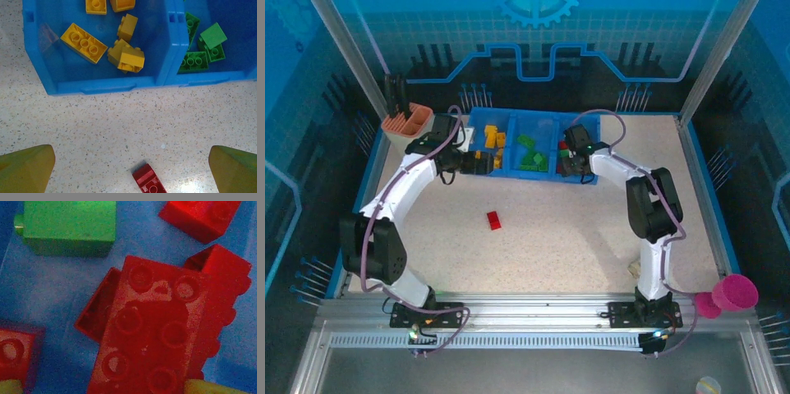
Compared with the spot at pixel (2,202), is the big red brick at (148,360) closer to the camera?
Yes
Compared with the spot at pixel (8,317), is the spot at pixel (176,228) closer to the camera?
No
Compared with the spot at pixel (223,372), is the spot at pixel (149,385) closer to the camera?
Yes
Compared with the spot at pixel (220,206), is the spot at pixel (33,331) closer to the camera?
Yes
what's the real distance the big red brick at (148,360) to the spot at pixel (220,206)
90 millimeters
